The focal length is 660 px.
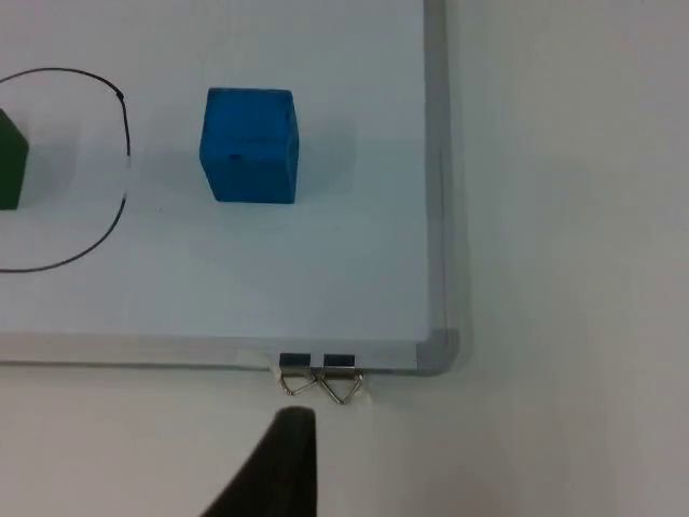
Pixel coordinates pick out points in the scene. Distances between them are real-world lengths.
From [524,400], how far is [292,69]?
26.7cm

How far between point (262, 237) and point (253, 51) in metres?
0.147

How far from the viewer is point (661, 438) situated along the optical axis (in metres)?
0.347

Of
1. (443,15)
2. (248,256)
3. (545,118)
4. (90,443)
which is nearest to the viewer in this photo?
(90,443)

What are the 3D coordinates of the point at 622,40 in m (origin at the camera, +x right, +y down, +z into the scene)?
(0.191, -0.150, 0.461)

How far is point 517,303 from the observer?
1.254 feet

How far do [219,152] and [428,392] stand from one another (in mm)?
177

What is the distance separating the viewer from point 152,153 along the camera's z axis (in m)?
0.434

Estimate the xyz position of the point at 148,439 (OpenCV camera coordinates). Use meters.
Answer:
(-0.107, 0.099, 0.359)

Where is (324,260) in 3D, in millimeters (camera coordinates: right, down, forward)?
(-12, 1, 395)

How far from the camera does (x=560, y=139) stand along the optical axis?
1.408 feet

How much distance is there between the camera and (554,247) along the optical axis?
397mm

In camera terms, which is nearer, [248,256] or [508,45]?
[248,256]

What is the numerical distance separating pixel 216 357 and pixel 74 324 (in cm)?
8.8

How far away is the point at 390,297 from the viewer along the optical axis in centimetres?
38.2

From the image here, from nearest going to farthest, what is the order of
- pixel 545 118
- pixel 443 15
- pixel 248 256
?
1. pixel 248 256
2. pixel 545 118
3. pixel 443 15

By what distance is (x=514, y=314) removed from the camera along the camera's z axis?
0.379m

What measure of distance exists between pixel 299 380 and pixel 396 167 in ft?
0.489

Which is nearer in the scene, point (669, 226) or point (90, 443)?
point (90, 443)

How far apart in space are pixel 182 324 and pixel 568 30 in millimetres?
330

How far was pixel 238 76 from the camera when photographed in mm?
458

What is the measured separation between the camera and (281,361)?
0.366 meters
